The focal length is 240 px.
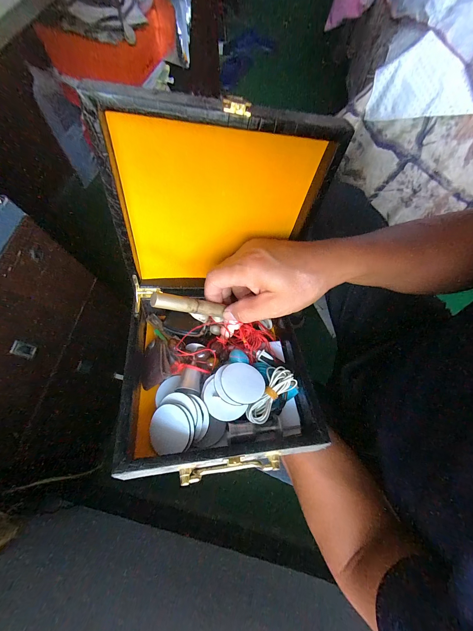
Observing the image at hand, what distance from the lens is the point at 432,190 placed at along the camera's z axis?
1.699 feet

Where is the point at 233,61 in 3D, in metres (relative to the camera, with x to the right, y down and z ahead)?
(-0.016, -1.228, 1.185)

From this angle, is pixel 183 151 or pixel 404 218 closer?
pixel 183 151

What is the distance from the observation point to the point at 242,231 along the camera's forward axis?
0.918 feet

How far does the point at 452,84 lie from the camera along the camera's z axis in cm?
41.2

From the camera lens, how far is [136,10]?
79.4 cm

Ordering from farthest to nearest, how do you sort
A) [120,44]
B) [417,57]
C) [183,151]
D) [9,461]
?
1. [120,44]
2. [417,57]
3. [9,461]
4. [183,151]

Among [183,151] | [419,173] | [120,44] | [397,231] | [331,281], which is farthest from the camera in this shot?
[120,44]

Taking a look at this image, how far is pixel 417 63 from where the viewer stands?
423 mm

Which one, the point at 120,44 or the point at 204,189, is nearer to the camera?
the point at 204,189

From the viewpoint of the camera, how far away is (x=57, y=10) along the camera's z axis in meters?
0.744

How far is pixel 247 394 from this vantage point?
26.0 centimetres

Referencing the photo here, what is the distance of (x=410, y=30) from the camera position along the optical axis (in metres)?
0.438

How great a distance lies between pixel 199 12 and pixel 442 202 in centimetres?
110.5

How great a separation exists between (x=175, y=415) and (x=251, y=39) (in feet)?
4.956

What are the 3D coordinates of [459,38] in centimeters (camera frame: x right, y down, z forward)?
(35.8, -44.6, 39.3)

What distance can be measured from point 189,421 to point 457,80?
0.667 meters

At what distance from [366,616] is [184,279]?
15.61 inches

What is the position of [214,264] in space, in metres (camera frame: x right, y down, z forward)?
(-0.029, -0.065, 0.314)

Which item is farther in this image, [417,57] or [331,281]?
[417,57]

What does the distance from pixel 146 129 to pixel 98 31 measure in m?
1.052

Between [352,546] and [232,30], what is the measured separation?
1.650 m

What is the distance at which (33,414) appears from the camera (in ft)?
1.376
